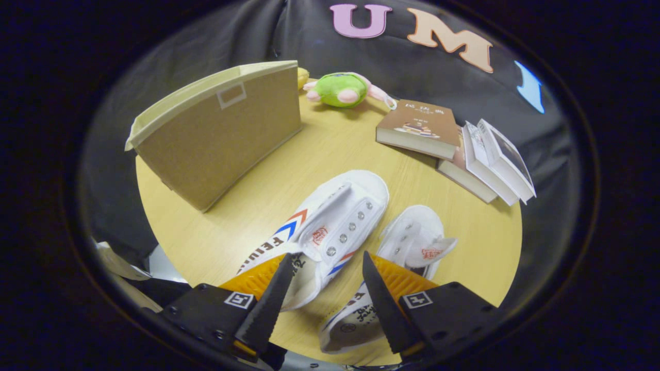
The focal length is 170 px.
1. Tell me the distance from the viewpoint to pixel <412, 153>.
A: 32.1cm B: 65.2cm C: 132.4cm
A
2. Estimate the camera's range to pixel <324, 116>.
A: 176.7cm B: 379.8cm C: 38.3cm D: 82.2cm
C
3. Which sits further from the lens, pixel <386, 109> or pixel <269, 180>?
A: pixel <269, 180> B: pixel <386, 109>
B
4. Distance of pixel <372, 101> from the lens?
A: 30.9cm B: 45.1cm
B
